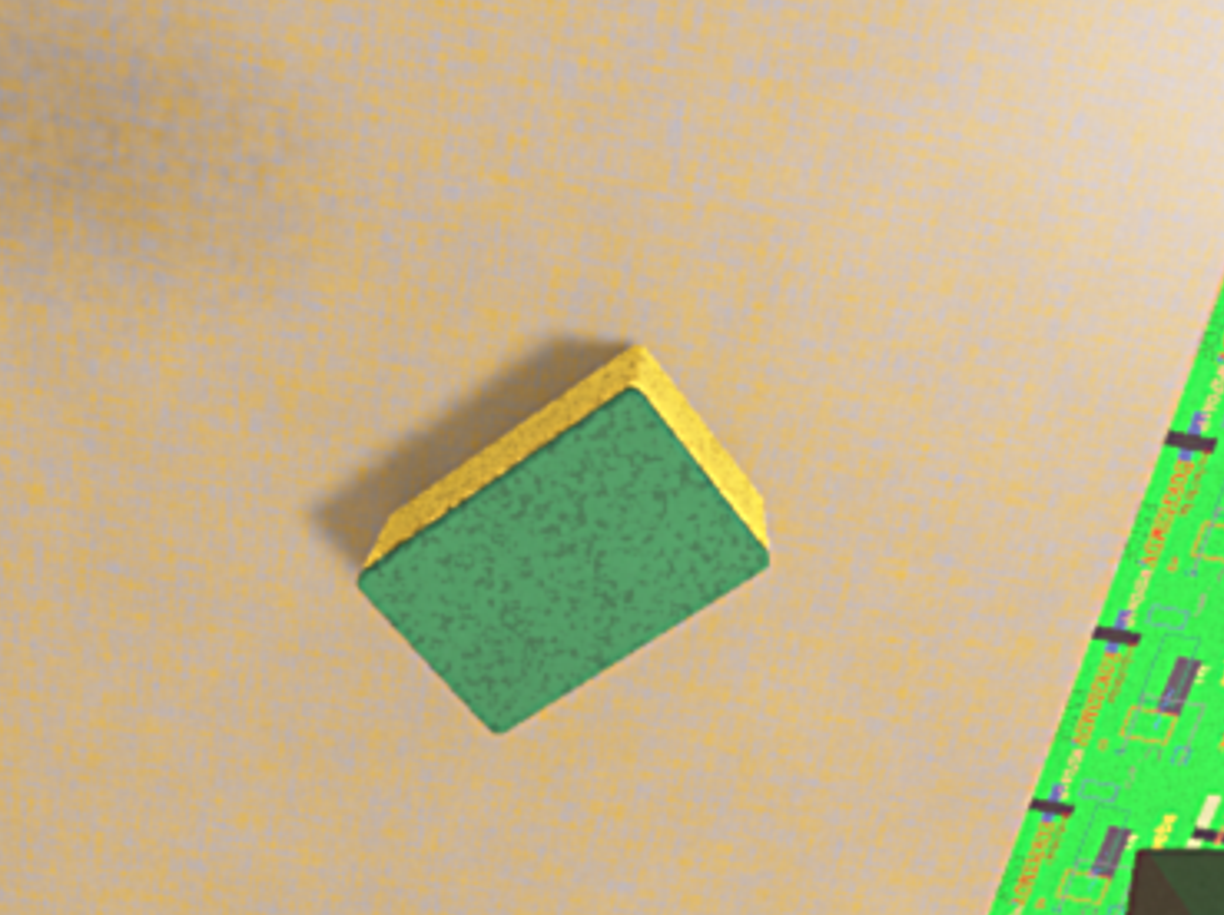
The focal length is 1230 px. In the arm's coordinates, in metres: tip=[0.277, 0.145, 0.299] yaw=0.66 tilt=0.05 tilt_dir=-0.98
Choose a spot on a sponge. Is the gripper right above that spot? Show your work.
Sponge: at (568, 545)
Where the gripper would land: (646, 235)
Gap right in the image ≈ -0.017 m
Gap up in the image ≈ -0.069 m
Image right, in the arm's axes = (cos(yaw), sin(yaw)) = (cos(0.66), sin(0.66)) = (0.790, 0.613)
Image up, in the arm's axes = (-sin(yaw), cos(yaw)) = (-0.613, 0.790)
Move = gap right × image right + gap up × image up = -0.017 × (0.790, 0.613) + (-0.069) × (-0.613, 0.790) = (0.029, -0.065) m
Goal = tip + move = (0.277, 0.145) + (0.029, -0.065) = (0.306, 0.080) m
Length of the move = √(0.029² + (-0.065)²) = 0.071 m
Lined up (within 0.02 m)? 0.071 ≥ 0.02, so no
